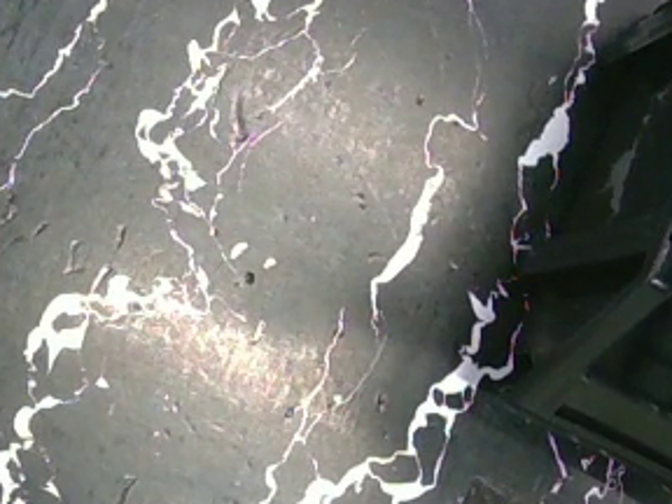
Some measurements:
Question: In terms of depth, which comes first from the camera: point (x=586, y=330) or point (x=495, y=320)?
Answer: point (x=586, y=330)

Question: depth of point (x=542, y=402)
No need to be exact.
Answer: roughly 31 centimetres

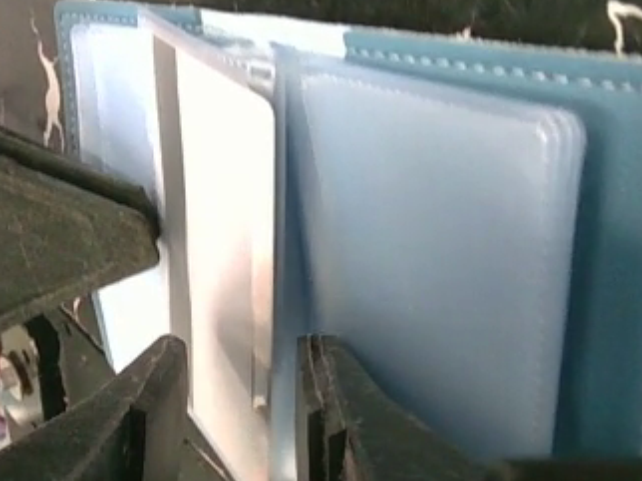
Question: In terms of depth, which comes first from the camera: point (x=238, y=50) or point (x=461, y=98)?
Answer: point (x=461, y=98)

Question: depth of point (x=627, y=138)
No need to be exact.
Answer: roughly 9 centimetres

